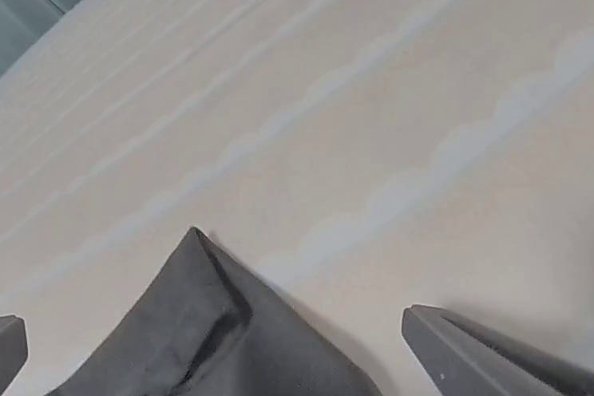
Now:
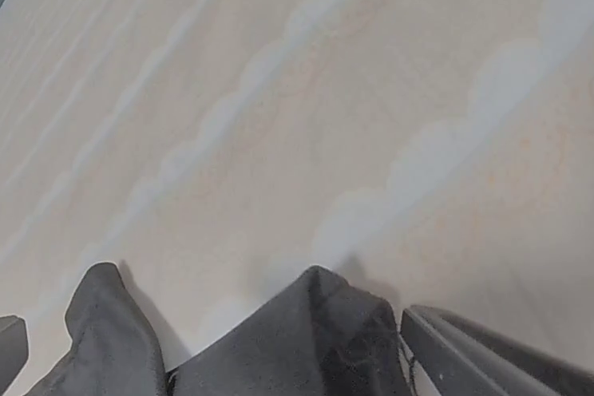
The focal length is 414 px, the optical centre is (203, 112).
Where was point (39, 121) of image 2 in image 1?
[87, 219]
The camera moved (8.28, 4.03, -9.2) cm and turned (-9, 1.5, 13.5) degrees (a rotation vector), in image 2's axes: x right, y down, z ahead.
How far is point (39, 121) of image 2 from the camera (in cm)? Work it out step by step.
Match in image 1: (87, 219)
Lens distortion: too large to triangulate
Depth ≈ 38.5 cm
